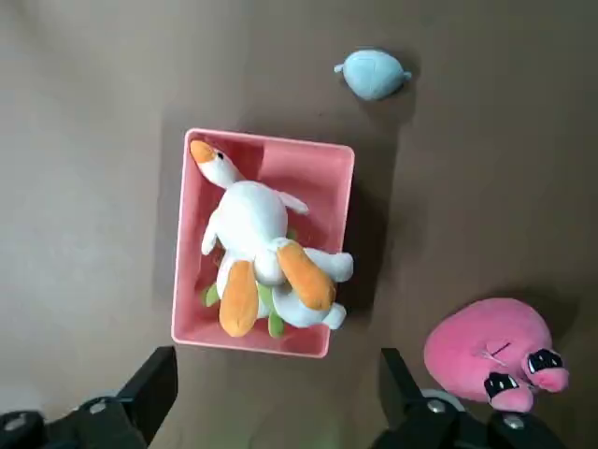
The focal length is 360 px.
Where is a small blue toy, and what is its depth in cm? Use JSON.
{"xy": [375, 74], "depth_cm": 52.9}
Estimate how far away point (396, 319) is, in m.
0.653
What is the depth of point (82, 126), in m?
0.603
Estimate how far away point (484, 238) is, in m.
0.632
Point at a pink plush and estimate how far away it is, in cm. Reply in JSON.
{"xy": [489, 353], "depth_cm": 53.2}
